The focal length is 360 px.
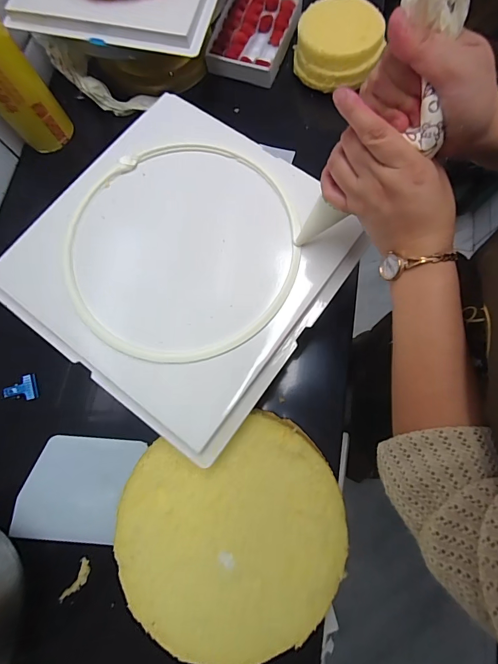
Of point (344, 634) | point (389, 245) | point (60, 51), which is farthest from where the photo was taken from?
point (344, 634)

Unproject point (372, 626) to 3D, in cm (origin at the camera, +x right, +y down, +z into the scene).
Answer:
(36.5, 84.9, 108.4)

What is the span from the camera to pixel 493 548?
7.87 inches

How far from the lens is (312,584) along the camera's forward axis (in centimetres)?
38.5

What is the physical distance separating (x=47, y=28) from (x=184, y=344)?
51.5 centimetres

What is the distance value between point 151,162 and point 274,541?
450 millimetres

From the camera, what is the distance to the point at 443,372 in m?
0.259

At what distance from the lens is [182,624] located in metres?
0.380

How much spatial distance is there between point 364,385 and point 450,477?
849 millimetres

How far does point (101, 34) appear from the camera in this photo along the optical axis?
0.487 metres

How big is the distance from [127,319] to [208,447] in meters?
0.155

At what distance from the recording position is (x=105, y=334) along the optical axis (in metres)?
0.378

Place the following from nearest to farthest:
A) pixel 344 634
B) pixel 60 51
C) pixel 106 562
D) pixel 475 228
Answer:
pixel 106 562 → pixel 60 51 → pixel 344 634 → pixel 475 228

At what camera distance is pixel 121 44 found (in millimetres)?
493

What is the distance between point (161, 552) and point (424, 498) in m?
0.286

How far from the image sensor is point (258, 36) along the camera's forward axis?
0.620 m

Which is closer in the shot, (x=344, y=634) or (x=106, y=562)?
(x=106, y=562)

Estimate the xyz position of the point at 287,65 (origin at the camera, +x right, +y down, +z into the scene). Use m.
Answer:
(0.074, -0.493, 0.626)

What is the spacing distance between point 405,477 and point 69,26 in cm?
68.8

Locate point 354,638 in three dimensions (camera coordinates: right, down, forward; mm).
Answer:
(301, 850, 1047)

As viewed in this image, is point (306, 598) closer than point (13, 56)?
Yes

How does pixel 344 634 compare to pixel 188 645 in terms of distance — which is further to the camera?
pixel 344 634

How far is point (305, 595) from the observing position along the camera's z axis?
15.09 inches
